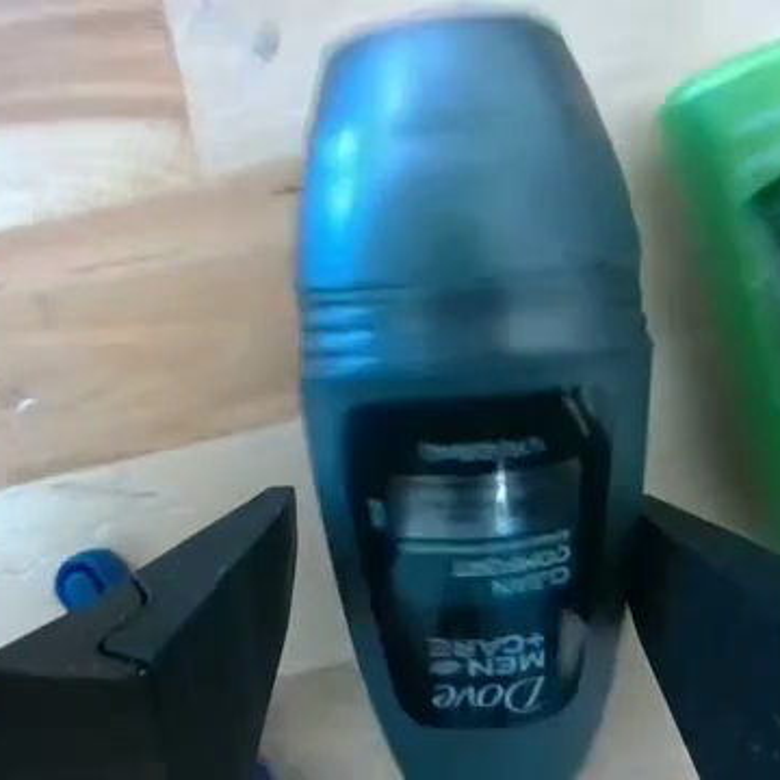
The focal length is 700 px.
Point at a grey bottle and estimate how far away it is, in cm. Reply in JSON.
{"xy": [477, 354], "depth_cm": 8.1}
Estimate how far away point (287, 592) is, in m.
0.099
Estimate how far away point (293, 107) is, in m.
0.121
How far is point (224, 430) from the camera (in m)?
0.123
